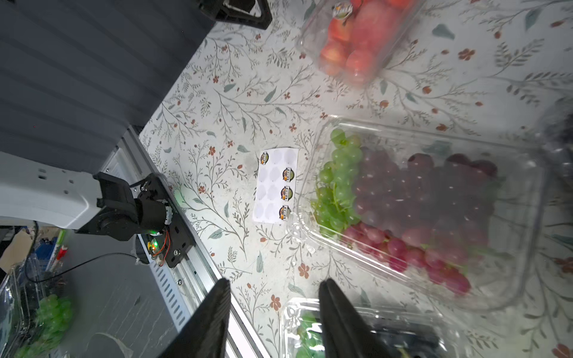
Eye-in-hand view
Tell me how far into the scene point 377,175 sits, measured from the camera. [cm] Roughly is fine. ~23 cm
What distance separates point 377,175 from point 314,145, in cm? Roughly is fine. ~12 cm
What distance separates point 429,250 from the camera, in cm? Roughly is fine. ~20 cm
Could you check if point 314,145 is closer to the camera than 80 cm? Yes
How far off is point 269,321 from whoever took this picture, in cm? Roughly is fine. ~30 cm
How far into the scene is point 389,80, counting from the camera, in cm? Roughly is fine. ~30 cm
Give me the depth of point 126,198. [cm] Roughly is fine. ~34 cm
